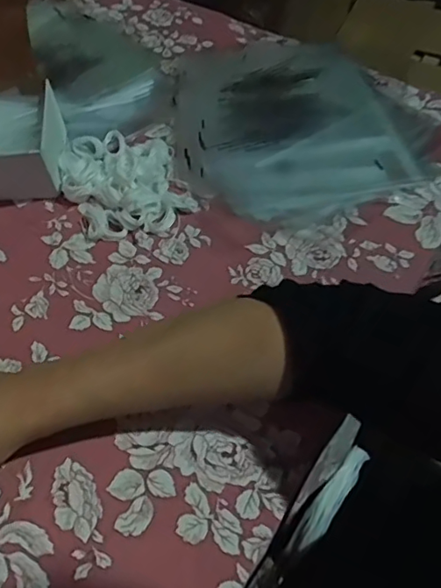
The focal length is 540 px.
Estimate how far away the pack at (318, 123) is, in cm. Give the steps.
Edges: (174, 133), (431, 133)
Physical size ≈ 28.4 cm
Size in pixels = 431 - 174 = 257 px
Distance from the camera = focal length * physical size / size in pixels = 540 * 28.4 / 257 = 59.7 cm
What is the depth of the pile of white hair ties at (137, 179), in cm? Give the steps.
Edges: (63, 196), (191, 196)
Physical size ≈ 12.9 cm
Size in pixels = 191 - 63 = 128 px
Distance from the camera = focal length * physical size / size in pixels = 540 * 12.9 / 128 = 54.4 cm
